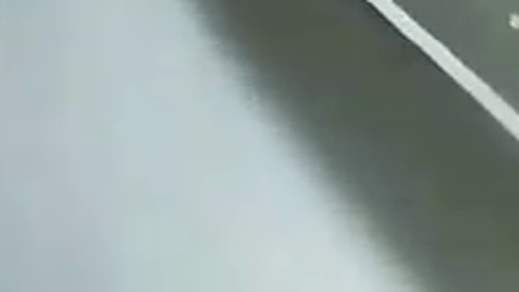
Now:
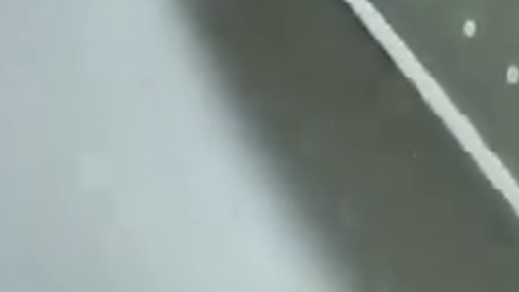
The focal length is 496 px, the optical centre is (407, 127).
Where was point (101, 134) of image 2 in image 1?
[130, 117]
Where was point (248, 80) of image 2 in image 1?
[268, 59]
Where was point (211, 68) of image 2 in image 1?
[231, 51]
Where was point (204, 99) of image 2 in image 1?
[228, 78]
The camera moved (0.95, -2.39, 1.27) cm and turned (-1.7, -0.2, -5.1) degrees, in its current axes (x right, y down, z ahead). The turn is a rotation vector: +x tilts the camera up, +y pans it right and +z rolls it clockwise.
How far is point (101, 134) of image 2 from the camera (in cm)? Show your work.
In image 1: (130, 117)
Lens distortion: too large to triangulate
Estimated depth ≈ 18.2 cm
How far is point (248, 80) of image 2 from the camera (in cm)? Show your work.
In image 1: (268, 59)
Lens distortion: too large to triangulate
Estimated depth ≈ 21.4 cm
